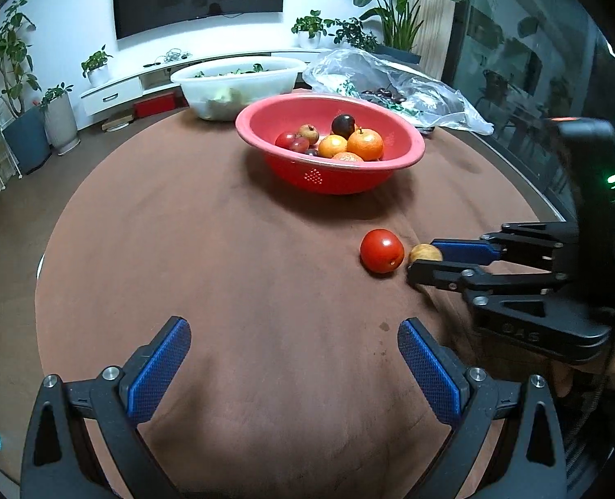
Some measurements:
Input: Need depth of the surface at [167, 76] from the camera.
Output: approx. 1537 mm
Input: Now find how far the surface at [183, 437] is from the surface at [124, 148].
Output: approx. 433 mm
Input: The surface at [124, 148] farther than the surface at [304, 334] by?
Output: approx. 163 mm
Input: Distance, the surface at [256, 346] to the surface at [466, 71]?
Output: approx. 3208 mm
Input: Of the two, the surface at [466, 71] and the surface at [183, 437], which is closest to the camera?
Output: the surface at [183, 437]
Input: camera to the surface at [256, 346] distance pls
Output: approx. 153 mm
Input: What's the distance to the surface at [104, 333] from the camera position?
Output: approx. 138 mm
Input: Determine the distance from the surface at [167, 76] to the surface at [104, 333].
Output: approx. 2323 mm
